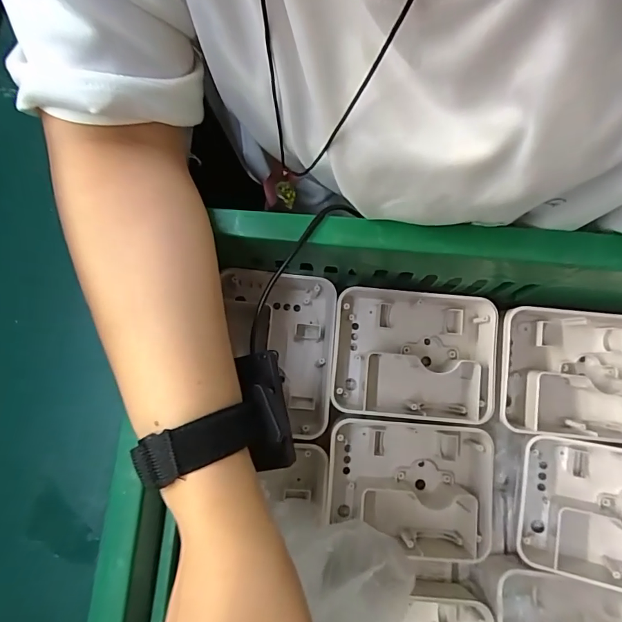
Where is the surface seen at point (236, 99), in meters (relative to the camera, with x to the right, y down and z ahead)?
(-0.042, -0.118, 0.236)

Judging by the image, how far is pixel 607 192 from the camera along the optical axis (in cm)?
20.7

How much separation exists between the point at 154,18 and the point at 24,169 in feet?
0.953

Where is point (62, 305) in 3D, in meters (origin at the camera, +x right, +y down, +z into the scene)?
(-0.277, -0.007, 0.470)

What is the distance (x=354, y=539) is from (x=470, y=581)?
15.8 centimetres

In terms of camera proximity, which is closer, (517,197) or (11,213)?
(517,197)

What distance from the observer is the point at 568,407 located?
0.363m

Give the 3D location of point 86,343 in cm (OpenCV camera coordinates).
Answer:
(-25.7, 3.8, 48.3)

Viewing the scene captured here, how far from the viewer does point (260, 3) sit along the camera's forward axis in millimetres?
183

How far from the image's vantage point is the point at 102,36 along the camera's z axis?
18.6 cm

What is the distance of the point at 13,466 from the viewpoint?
1.265ft

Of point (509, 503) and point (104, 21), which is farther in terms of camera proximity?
point (509, 503)

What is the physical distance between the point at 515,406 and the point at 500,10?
0.295m

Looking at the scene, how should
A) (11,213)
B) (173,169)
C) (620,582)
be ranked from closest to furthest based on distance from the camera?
(173,169)
(620,582)
(11,213)

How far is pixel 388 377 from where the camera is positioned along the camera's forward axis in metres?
0.362

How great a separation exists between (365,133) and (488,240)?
11.8 centimetres

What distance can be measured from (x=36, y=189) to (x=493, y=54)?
427mm

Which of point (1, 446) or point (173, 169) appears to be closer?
point (173, 169)

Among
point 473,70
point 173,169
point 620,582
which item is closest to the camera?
point 473,70

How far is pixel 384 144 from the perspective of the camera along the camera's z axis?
0.206 meters

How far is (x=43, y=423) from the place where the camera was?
417mm

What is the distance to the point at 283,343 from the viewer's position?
36.5 centimetres

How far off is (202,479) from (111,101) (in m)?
0.184
